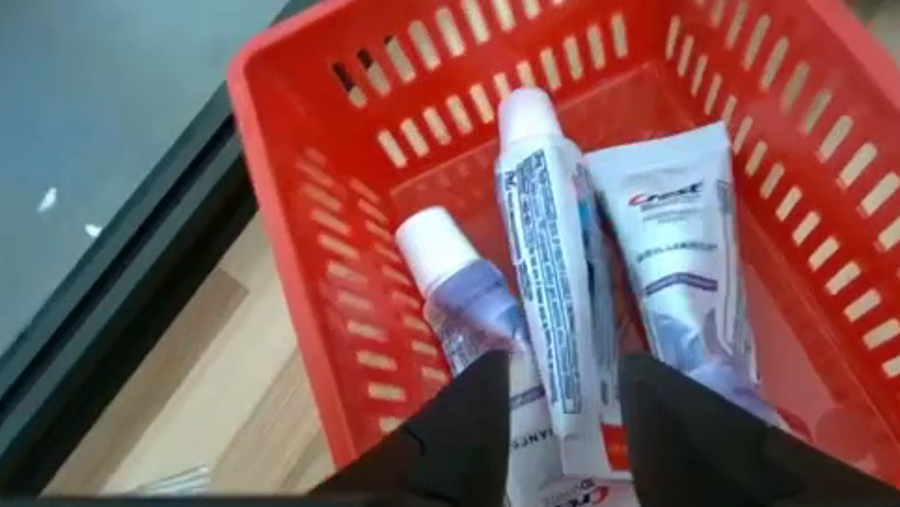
In the pointing direction, the distance still to close between the jaws and the white tube seen at (546, 252) is 3.1 cm.
Measured left/right from the fingertips, the white tube seen at (546, 252) sits 0.3 cm left.
To point straight at the red basket seen at (882, 217), the robot's hand shifts in its camera picture up.
Counting only the direction the gripper points, the red basket seen at (882, 217) is ahead of the jaw tips by 1.3 cm.
In the left-right direction, the red basket seen at (882, 217) is displaced from the claw by 5.8 cm right.
